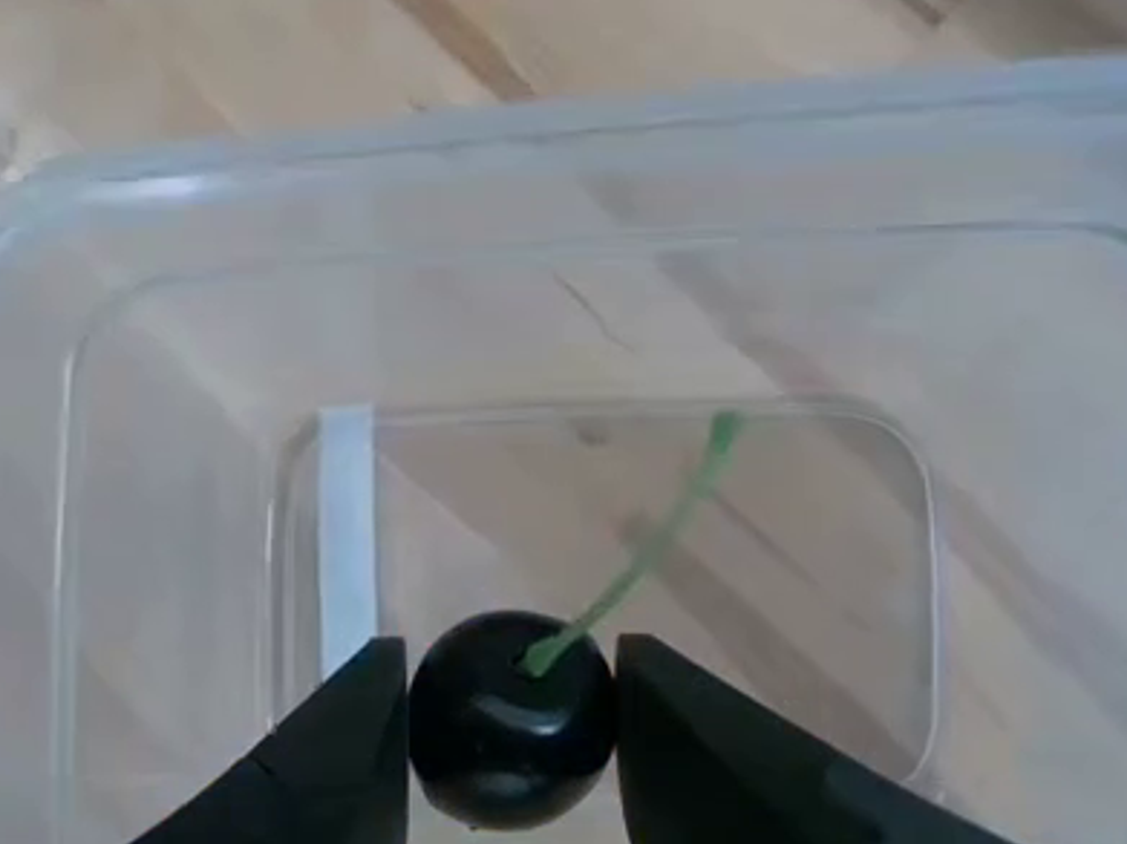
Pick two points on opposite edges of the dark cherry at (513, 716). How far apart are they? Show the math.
Actual size ≈ 2.4 cm
Opposite edges: (513, 612), (513, 828)
Size in the image = 828 - 612 = 216 px
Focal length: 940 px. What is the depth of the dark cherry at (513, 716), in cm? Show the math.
Distance from the camera = focal length * actual size / size in the image = 940 * 2.4 / 216 = 10.4 cm
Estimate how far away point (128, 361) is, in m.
0.209
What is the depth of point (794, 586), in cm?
17.9
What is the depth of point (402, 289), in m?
0.197
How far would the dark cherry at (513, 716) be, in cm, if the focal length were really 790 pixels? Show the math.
Distance from the camera = focal length * actual size / size in the image = 790 * 2.4 / 216 = 8.8 cm
